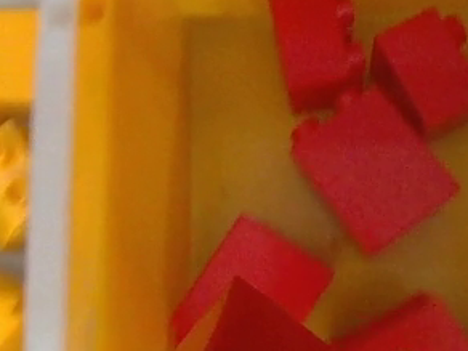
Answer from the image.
- Quick check: width of the red lego @ [366, 161]?
- The red lego @ [366, 161] is approximately 0.032 meters in width.
- Tell me how far into the scene the red lego @ [366, 161] sits, measured from the camera.
- From the viewpoint of this photo, the red lego @ [366, 161] is 0.178 meters away.
- Depth to the glossy red plastic toy brick @ [255, 254], please.
- In this image, the depth of the glossy red plastic toy brick @ [255, 254] is roughly 0.180 meters.
- Measure the glossy red plastic toy brick @ [255, 254] to the red lego @ [366, 161], straight line.
- The real-world distance between the glossy red plastic toy brick @ [255, 254] and the red lego @ [366, 161] is approximately 0.041 meters.
